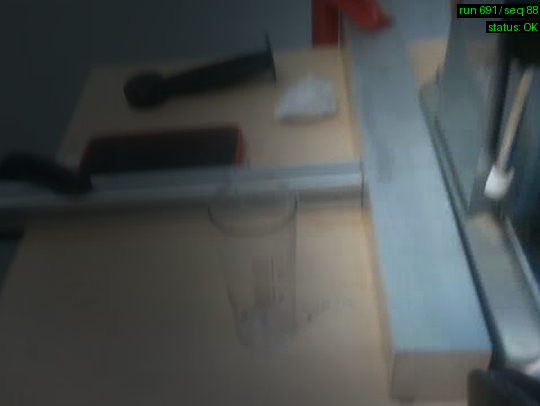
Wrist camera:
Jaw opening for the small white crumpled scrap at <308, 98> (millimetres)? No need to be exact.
51 mm
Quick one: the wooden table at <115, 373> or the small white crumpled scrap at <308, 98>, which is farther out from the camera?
the small white crumpled scrap
